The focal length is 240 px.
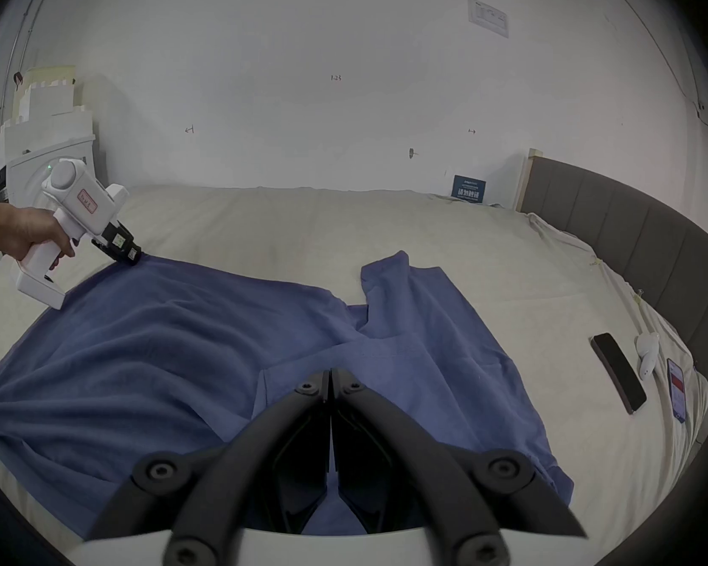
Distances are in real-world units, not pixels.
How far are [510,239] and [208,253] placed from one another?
28.68 inches

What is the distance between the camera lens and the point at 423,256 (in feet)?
1.451

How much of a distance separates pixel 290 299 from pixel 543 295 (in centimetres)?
43.9

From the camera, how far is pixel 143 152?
758 mm

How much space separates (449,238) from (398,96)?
0.690 metres

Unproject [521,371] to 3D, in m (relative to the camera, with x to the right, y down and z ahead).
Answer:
(0.199, 0.107, 0.233)

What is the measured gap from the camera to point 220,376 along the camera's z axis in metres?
0.191

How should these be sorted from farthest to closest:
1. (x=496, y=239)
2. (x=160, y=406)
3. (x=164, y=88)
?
(x=164, y=88)
(x=496, y=239)
(x=160, y=406)

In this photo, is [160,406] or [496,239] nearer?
[160,406]

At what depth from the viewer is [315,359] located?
0.731 feet

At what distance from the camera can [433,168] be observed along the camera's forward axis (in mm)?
953

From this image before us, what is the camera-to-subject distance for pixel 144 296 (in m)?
0.247

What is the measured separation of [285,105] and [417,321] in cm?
95.8

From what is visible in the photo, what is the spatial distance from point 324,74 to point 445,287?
0.925 m

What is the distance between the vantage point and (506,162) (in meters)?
0.938

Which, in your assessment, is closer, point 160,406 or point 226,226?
point 160,406

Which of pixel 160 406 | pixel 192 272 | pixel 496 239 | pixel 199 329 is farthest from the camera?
pixel 496 239

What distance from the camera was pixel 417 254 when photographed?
1.465 ft

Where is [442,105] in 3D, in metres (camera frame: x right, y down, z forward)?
(0.390, -0.738, 0.797)

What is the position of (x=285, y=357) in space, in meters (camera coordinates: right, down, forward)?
(-0.066, 0.074, 0.224)

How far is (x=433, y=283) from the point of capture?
1.194ft

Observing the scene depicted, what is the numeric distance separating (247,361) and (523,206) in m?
1.248

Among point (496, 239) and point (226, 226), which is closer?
point (226, 226)
